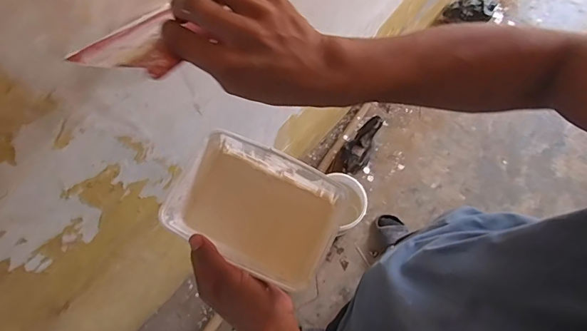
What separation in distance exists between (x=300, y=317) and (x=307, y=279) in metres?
0.997

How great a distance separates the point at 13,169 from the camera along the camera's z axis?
394 mm

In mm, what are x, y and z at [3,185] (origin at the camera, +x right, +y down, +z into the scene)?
(-291, 20, 398)

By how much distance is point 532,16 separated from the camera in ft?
5.441

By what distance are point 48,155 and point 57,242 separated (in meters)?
0.181

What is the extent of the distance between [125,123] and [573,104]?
46.2 cm

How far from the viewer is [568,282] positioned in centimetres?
26.8

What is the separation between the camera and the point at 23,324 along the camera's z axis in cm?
62.8

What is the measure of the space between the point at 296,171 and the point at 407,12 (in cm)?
92.1

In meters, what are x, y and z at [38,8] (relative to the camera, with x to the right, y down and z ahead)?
(-0.195, -0.121, 0.304)

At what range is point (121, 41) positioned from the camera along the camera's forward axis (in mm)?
338

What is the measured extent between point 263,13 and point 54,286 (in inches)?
22.31

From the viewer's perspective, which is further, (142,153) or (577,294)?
(142,153)

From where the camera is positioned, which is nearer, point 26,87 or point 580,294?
point 580,294

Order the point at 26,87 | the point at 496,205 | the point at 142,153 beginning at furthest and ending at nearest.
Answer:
the point at 496,205, the point at 142,153, the point at 26,87

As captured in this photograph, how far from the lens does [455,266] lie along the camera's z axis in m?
0.407

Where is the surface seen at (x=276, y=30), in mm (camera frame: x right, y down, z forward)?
(-13, -101, 295)

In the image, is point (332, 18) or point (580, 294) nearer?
point (580, 294)

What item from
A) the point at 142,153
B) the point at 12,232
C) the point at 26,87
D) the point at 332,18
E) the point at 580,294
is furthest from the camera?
the point at 332,18

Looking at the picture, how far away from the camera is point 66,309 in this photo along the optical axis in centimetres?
71.4

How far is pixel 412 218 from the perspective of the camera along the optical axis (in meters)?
1.391

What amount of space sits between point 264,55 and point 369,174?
1.184m

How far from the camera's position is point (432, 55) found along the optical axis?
1.100 ft
